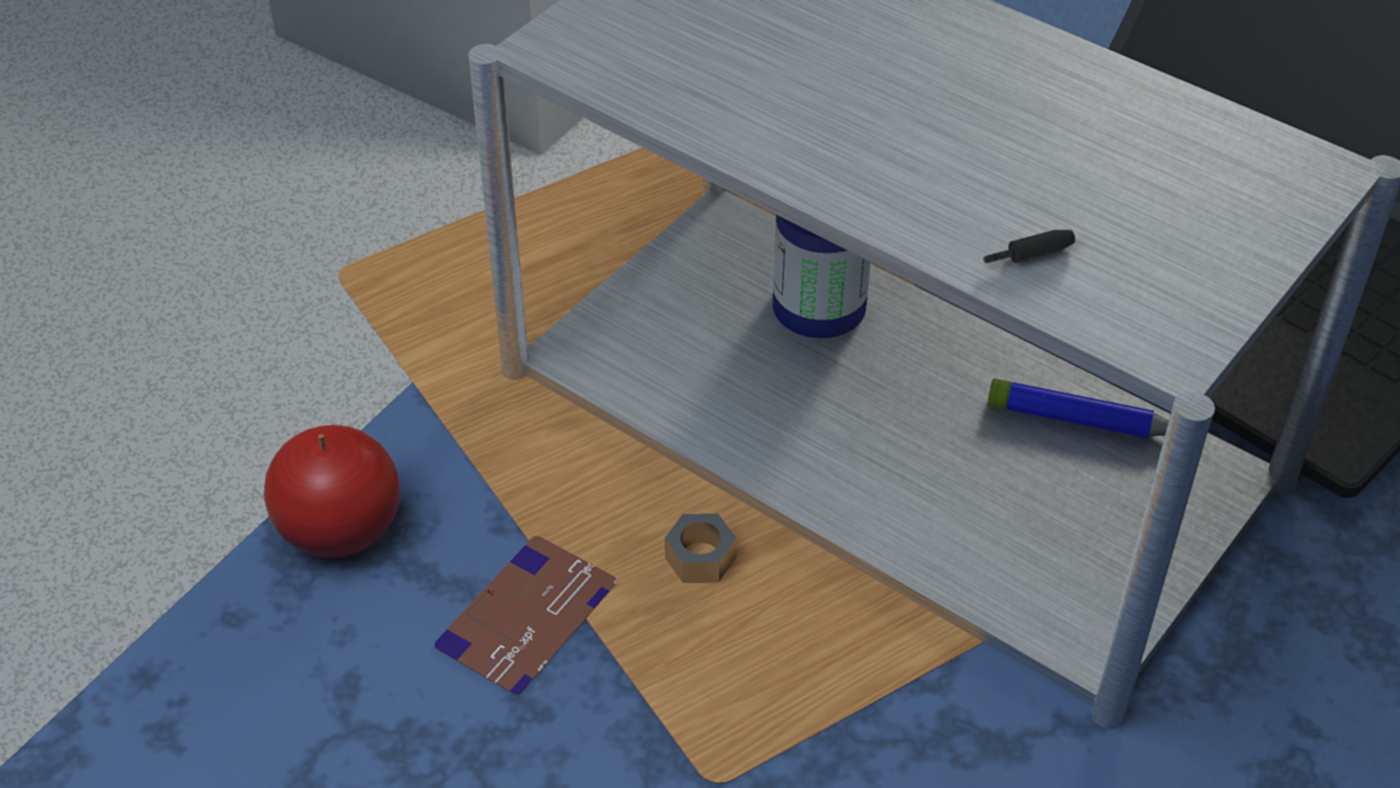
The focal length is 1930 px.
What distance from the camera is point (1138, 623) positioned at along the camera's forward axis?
87.0 cm

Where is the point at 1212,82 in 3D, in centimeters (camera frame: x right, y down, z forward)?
(32.6, -19.8, 122.8)

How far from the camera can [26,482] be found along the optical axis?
2.008 meters

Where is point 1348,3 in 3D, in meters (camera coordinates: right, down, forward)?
(0.394, -0.237, 1.176)

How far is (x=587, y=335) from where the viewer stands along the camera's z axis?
3.613 feet

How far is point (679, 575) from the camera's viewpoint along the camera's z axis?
39.04 inches

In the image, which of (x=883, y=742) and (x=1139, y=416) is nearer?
(x=883, y=742)

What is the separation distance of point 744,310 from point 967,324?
128 mm

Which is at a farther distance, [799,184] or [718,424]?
[718,424]

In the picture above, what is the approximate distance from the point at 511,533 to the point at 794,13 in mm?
305

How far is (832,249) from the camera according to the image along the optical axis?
41.36 inches

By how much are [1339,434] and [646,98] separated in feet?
1.404

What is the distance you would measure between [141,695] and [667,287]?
1.237ft

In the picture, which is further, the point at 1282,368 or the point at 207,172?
the point at 207,172

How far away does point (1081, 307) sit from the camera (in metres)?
0.816

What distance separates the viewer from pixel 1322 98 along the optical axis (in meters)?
1.189

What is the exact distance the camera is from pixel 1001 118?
35.53 inches
